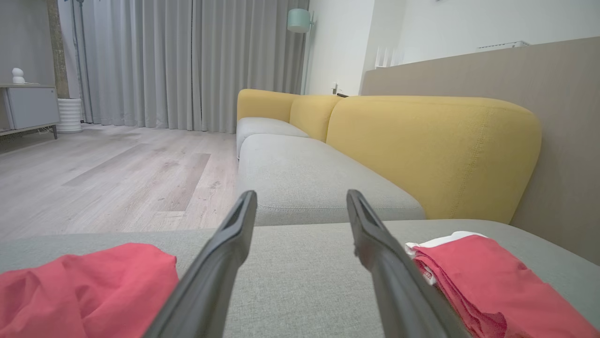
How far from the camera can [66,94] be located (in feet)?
7.346

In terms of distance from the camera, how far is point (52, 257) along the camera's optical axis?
0.901 ft

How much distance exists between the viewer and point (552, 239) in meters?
0.680

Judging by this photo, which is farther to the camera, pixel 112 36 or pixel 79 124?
pixel 112 36

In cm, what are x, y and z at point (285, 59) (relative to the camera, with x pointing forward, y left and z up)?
(331.9, 21.4, 175.9)

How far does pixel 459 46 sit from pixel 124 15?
3.584 metres

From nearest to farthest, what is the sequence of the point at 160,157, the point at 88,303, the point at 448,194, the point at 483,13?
the point at 88,303 → the point at 448,194 → the point at 483,13 → the point at 160,157

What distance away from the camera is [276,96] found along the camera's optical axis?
8.720 ft

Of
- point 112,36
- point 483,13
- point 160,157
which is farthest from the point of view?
point 112,36

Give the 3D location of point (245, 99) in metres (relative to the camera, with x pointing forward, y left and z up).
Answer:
(2.647, 0.631, 0.935)

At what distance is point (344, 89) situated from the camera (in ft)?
6.795

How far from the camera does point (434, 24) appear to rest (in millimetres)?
1454

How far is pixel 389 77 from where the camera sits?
1.491m

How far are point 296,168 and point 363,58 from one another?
1431mm

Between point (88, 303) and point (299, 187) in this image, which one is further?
point (299, 187)

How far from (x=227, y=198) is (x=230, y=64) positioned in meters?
2.560

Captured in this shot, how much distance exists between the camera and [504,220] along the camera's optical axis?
29.78 inches

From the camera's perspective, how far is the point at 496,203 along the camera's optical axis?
27.94 inches

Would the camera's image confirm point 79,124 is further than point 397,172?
Yes

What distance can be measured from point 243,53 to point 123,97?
1.684 m

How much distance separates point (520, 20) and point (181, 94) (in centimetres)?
341.6

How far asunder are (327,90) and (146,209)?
2.045 m

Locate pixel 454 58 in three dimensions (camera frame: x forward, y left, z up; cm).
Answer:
(103.7, -71.5, 56.6)
